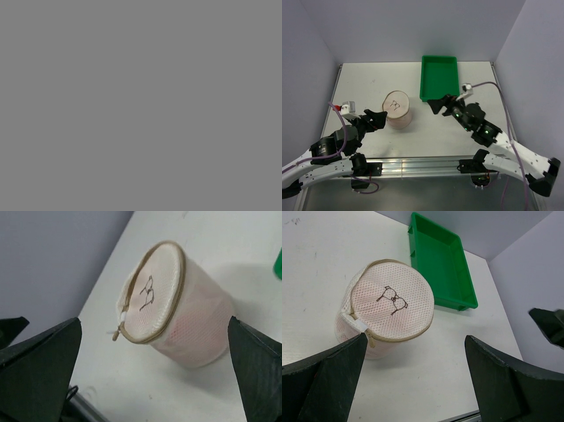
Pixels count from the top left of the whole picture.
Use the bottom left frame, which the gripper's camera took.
Prompt: Check whether the bra seen at (209, 317) sits less than 10 centimetres away from the jaw tips. Answer yes or no.
Response: no

